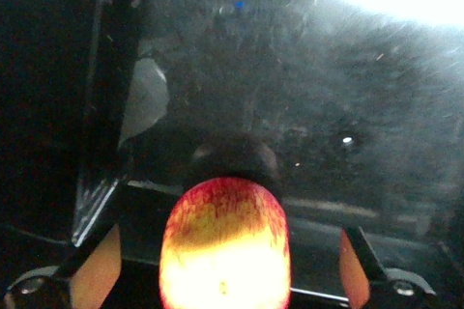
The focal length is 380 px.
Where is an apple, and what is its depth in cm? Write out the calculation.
Position in the image: (225, 260)
Opposite edges: (161, 254), (289, 254)
Span in pixels = 289 - 161 = 128 px
Actual span ~ 5.9 cm
Distance = focal length * actual span / span in pixels = 380 * 5.9 / 128 = 17.5 cm
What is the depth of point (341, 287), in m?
0.246
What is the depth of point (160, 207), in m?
0.229
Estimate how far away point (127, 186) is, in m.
0.225
